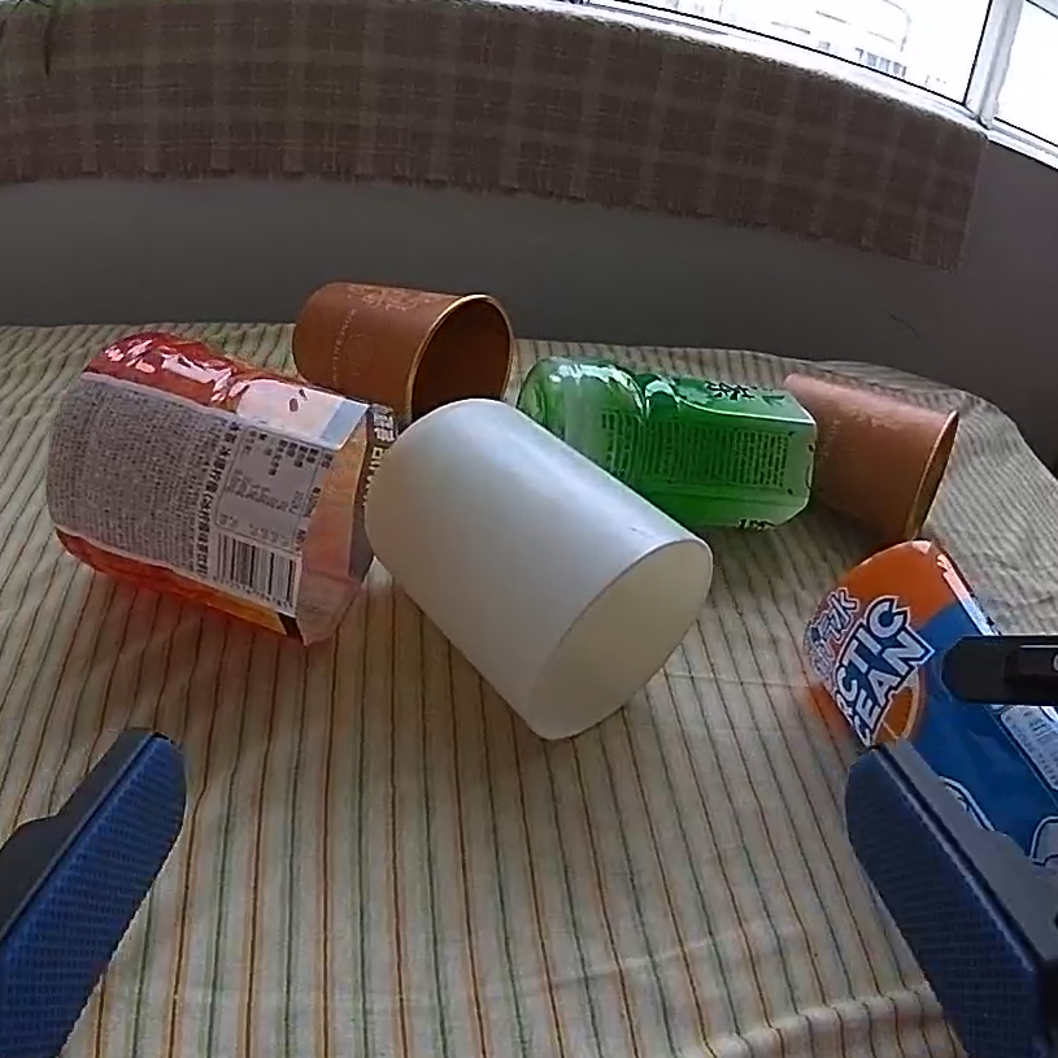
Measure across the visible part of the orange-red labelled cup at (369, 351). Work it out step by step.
True size ≈ 10.1 cm
Endpoints: (292, 344), (510, 365)
Size in the image = √((510 - 292)² + (365 - 344)²) = 219 px
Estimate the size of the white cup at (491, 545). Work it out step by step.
True size ≈ 10.8 cm
Endpoints: (379, 465), (661, 666)
Size in the image = √((661 - 379)² + (666 - 465)²) = 346 px
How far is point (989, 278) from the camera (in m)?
0.59
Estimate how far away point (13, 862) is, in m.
0.07
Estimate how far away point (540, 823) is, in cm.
21.4
